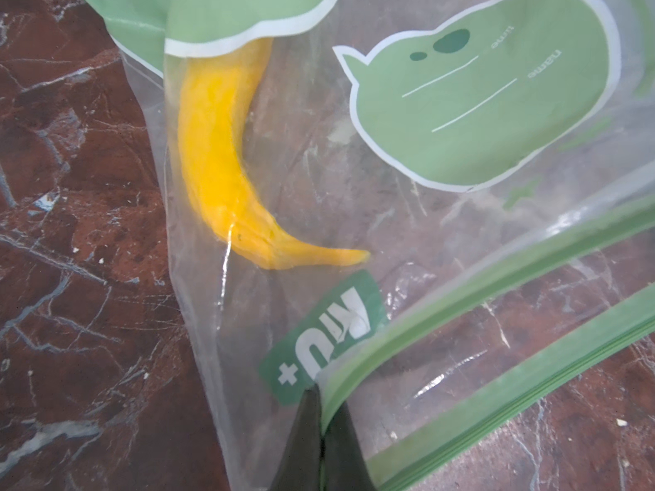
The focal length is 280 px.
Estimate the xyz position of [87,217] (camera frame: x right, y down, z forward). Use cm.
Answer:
(-13.3, -1.4, 15.3)

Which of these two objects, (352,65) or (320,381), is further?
(352,65)

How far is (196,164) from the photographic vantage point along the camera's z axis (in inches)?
5.02

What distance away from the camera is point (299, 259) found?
135mm

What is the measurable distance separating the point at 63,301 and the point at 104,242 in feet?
0.109

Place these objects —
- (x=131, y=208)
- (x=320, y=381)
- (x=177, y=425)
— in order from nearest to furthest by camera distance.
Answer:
(x=320, y=381) < (x=177, y=425) < (x=131, y=208)

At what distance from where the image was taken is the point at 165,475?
0.129 meters

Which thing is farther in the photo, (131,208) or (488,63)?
(131,208)

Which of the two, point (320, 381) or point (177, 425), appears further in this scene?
point (177, 425)

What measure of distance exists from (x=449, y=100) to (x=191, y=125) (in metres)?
0.123

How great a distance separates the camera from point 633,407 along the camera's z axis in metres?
0.147

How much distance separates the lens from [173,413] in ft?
0.443

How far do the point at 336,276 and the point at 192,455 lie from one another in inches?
4.11

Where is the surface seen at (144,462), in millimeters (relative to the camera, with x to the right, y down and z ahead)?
(-85, 95, 130)

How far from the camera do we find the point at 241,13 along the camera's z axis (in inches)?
4.33

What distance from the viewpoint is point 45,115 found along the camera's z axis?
0.164m

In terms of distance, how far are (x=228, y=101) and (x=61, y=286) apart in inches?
4.95

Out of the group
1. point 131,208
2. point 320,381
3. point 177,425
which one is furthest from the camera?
point 131,208

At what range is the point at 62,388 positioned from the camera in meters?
0.135

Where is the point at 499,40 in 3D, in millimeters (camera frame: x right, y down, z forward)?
(82, -92, 133)

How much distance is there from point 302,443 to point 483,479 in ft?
0.393

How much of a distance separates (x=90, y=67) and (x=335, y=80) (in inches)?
6.23

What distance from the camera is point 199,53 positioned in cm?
11.4
